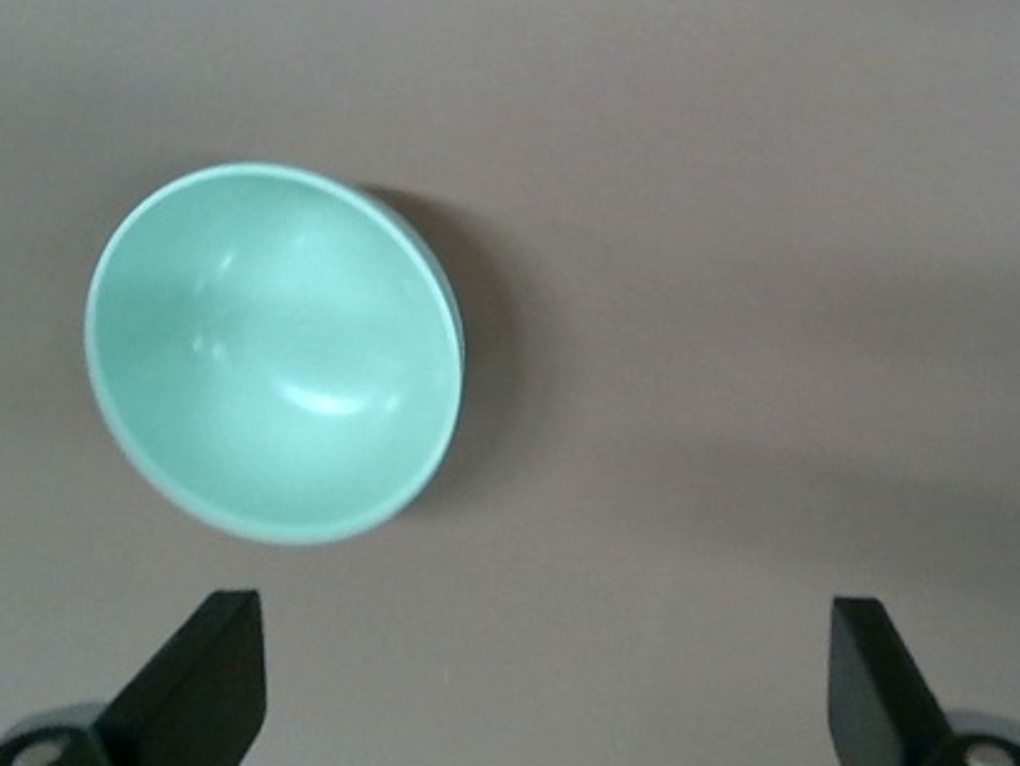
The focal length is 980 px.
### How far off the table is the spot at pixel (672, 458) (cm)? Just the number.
0.0

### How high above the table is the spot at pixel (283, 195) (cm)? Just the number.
2.5

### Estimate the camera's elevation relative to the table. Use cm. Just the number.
35.6

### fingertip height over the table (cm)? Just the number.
21.2

